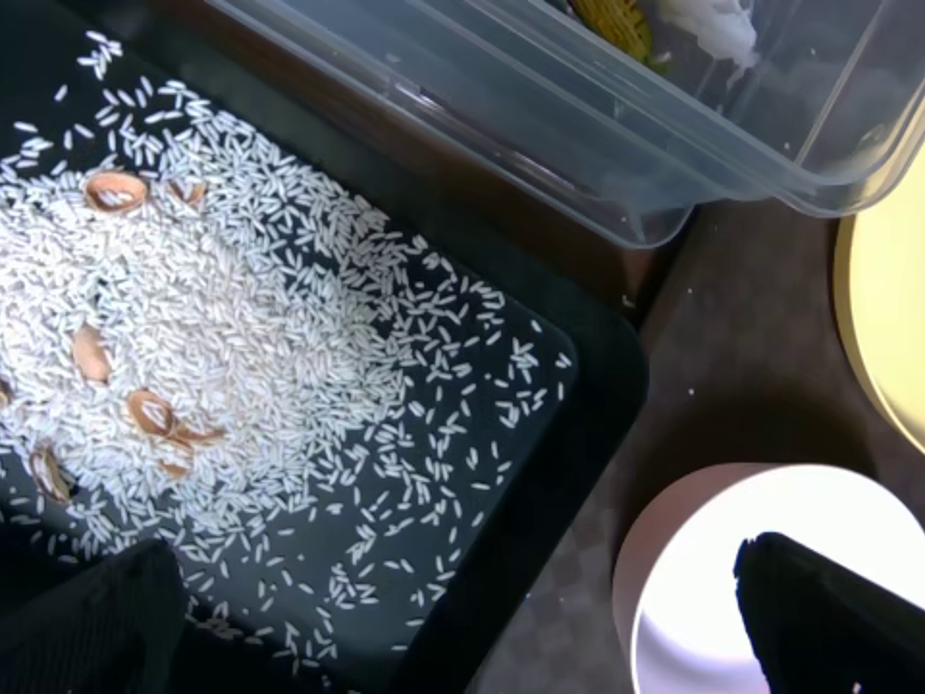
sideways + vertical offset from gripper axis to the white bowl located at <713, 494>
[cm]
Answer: Right: 9.2 centimeters, down: 7.1 centimeters
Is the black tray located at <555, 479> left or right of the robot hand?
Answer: Right
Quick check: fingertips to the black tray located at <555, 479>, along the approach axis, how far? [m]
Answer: 0.118 meters
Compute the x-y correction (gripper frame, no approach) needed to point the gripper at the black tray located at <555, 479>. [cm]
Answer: Right: 3.8 centimeters, down: 7.5 centimeters
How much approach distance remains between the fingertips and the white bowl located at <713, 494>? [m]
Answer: 0.105 meters
